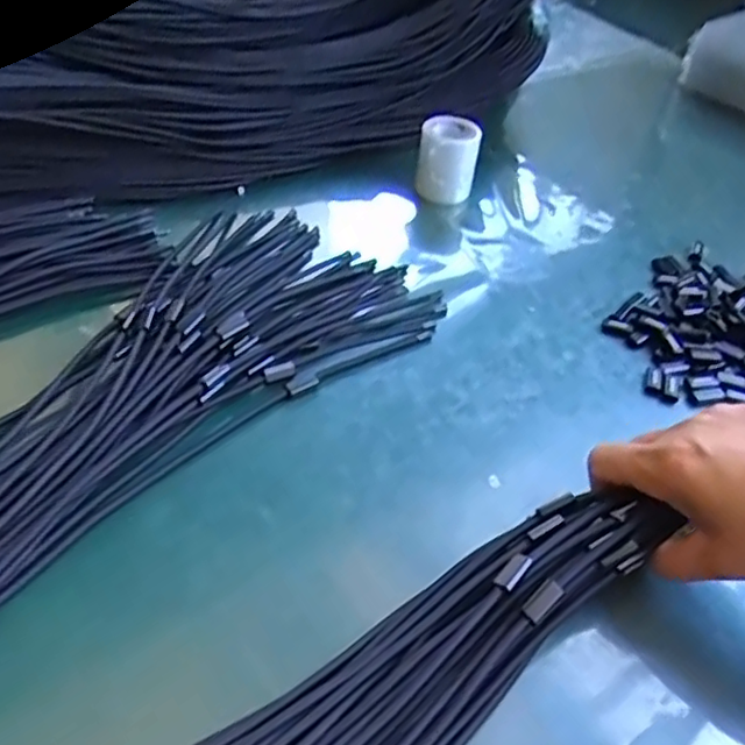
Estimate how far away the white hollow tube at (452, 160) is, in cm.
58.0
